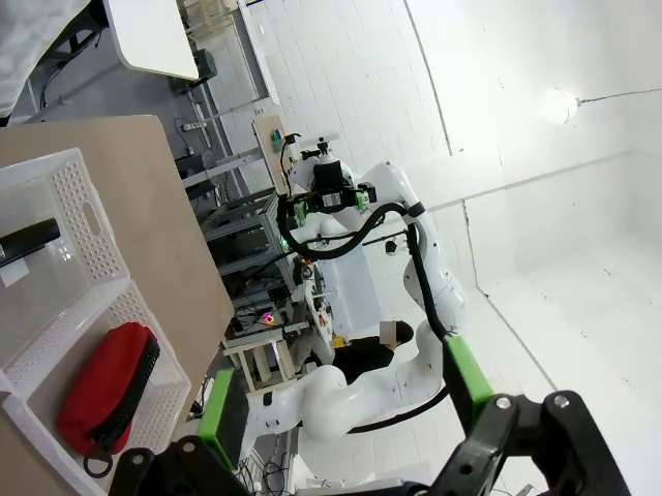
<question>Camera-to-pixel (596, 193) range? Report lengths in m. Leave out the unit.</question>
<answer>3.614</answer>
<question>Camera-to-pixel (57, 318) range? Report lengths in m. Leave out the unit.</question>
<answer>0.400</answer>
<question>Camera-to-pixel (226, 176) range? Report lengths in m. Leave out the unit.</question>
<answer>3.514</answer>
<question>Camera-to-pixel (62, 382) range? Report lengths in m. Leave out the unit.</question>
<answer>0.394</answer>
